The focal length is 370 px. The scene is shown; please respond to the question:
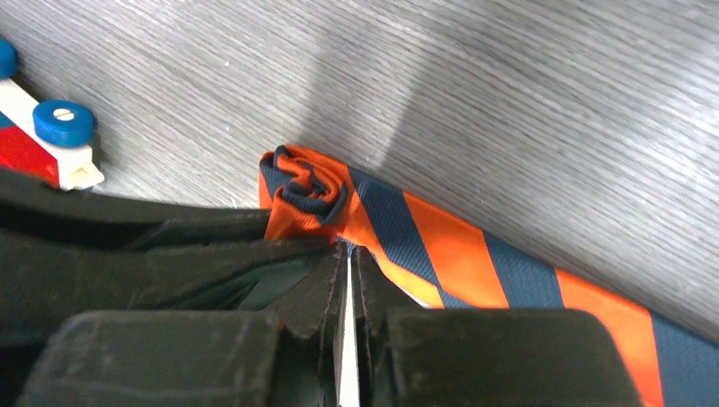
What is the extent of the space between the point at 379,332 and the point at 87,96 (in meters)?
0.242

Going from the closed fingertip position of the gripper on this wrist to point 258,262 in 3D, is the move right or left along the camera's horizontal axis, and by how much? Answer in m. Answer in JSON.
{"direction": "left", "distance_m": 0.025}

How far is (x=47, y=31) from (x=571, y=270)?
0.279m

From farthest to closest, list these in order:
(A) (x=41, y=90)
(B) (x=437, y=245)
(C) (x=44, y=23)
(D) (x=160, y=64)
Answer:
(A) (x=41, y=90) → (C) (x=44, y=23) → (D) (x=160, y=64) → (B) (x=437, y=245)

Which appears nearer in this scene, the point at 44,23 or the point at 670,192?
the point at 670,192

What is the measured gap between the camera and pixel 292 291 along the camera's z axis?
0.307ft

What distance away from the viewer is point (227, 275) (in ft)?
0.312

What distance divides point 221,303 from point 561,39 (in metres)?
0.119

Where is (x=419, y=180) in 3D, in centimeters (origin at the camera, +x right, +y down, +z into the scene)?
(2.4, -1.1, 14.0)

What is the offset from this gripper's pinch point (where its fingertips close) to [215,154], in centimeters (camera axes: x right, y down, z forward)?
(-6.7, -4.5, 3.5)

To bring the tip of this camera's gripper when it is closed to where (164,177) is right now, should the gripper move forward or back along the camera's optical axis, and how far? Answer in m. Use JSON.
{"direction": "forward", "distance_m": 0.063}

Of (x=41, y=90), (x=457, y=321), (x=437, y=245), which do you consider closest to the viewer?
(x=457, y=321)

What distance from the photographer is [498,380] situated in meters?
0.031

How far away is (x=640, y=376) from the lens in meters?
0.124

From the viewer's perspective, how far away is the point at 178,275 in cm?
8.5

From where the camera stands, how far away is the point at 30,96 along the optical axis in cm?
21.8

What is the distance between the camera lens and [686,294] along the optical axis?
0.116 meters

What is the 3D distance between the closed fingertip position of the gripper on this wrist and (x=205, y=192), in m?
0.099

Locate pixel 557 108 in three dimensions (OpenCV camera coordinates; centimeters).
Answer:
(6.0, -3.0, 10.8)

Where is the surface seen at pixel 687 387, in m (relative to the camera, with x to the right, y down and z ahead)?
(0.110, 0.060, 0.121)

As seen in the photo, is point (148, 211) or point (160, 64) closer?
point (148, 211)

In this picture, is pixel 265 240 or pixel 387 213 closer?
pixel 265 240

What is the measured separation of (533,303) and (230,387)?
12.7 cm

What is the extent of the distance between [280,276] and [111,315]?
0.283 ft

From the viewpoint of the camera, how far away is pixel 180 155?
197 mm

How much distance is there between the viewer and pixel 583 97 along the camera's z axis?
104mm

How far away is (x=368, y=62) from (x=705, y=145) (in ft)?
0.328
